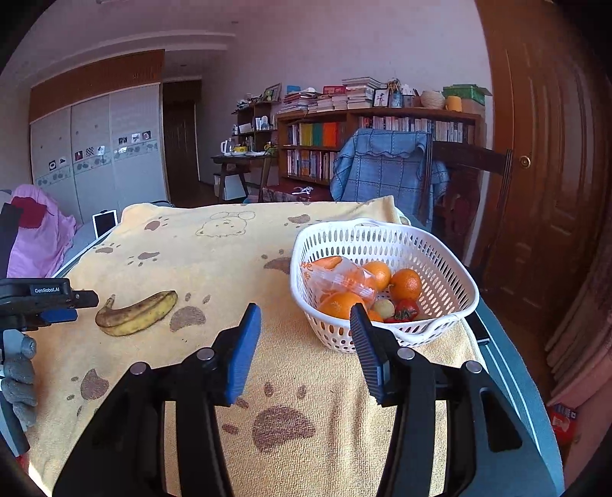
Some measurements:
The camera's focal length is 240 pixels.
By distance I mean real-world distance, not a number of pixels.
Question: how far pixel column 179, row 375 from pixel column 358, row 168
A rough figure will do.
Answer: Best guess: 128 centimeters.

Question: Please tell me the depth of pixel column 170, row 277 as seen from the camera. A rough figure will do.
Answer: Its depth is about 29 centimeters.

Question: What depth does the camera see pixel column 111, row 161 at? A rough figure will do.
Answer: Looks like 240 centimeters.

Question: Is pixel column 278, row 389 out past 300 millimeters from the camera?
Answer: No

